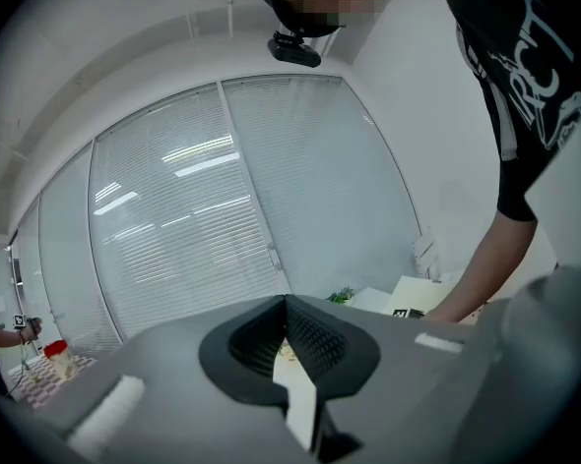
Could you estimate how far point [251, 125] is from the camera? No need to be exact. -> About 29 in
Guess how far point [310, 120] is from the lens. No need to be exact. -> About 32 in
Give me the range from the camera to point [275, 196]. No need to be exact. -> About 29 in
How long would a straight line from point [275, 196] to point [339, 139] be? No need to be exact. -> About 23 in
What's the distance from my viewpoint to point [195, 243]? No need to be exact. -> About 24 in
